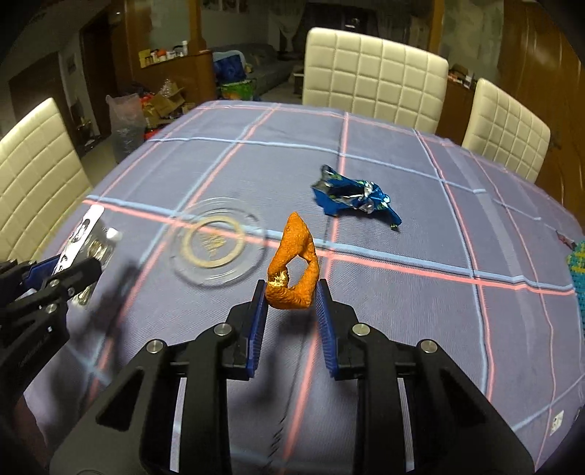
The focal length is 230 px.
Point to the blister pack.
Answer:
[82,238]

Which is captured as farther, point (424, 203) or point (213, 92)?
point (213, 92)

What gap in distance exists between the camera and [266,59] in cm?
366.6

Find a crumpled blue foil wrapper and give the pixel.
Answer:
(355, 196)

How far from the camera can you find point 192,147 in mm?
302

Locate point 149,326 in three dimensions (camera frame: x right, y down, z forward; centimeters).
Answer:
(-10.6, 6.9, 13.4)

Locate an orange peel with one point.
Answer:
[293, 267]

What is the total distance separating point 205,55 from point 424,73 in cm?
198.8

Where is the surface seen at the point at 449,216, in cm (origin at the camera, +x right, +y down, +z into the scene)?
(19.0, -2.2, 22.3)

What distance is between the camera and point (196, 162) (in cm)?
27.2

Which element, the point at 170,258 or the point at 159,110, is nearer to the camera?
the point at 170,258

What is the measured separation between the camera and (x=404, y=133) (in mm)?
377

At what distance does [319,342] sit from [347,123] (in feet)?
1.23

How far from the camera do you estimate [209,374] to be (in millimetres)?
53

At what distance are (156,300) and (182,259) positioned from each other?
42 mm

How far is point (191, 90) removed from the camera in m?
1.71

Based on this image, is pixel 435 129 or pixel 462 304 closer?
pixel 462 304

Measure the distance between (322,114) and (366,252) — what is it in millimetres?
329

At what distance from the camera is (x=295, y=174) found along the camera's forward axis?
10.06 inches

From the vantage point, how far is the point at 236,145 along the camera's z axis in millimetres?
300
